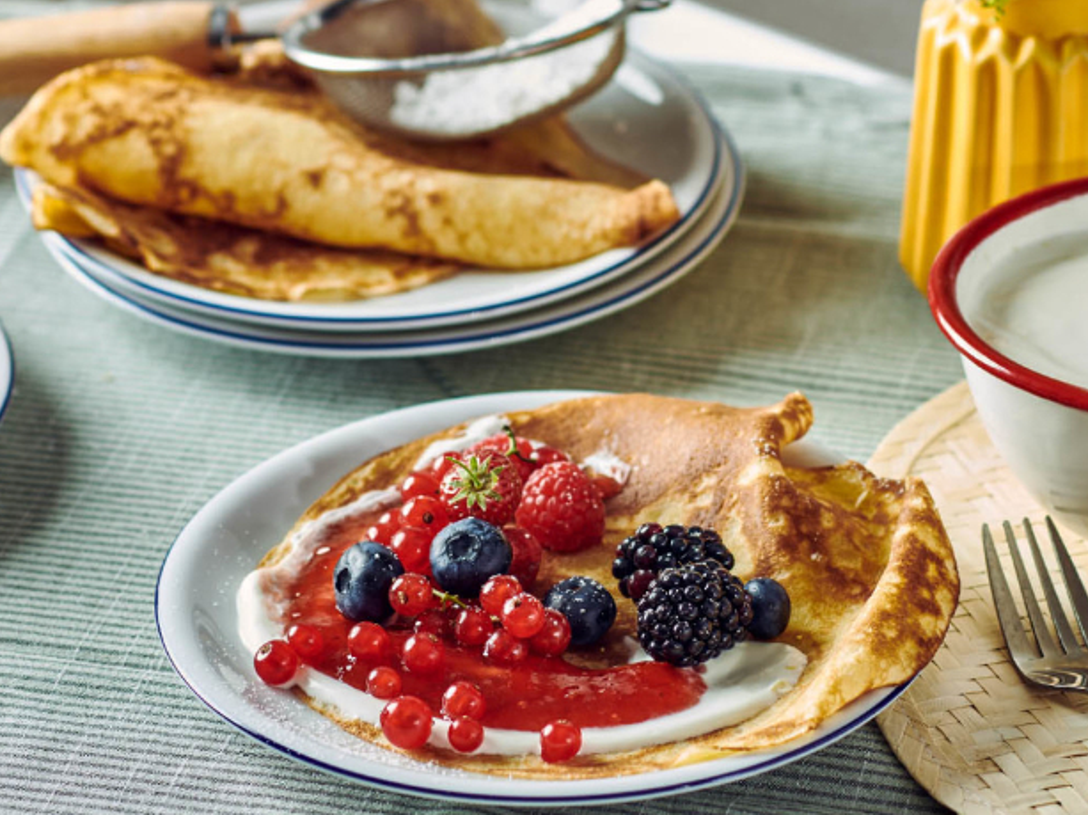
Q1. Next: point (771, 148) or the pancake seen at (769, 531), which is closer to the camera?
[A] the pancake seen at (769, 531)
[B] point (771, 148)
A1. [A] the pancake seen at (769, 531)

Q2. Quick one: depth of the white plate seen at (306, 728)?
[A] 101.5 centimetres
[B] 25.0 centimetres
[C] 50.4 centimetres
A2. [C] 50.4 centimetres

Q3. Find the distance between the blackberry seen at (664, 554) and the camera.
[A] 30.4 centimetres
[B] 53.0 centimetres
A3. [B] 53.0 centimetres

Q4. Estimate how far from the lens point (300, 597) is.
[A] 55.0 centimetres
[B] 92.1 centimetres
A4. [A] 55.0 centimetres

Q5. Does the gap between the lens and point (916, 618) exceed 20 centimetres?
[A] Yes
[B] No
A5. [A] Yes

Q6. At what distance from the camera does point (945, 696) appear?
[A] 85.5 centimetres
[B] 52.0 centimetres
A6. [B] 52.0 centimetres

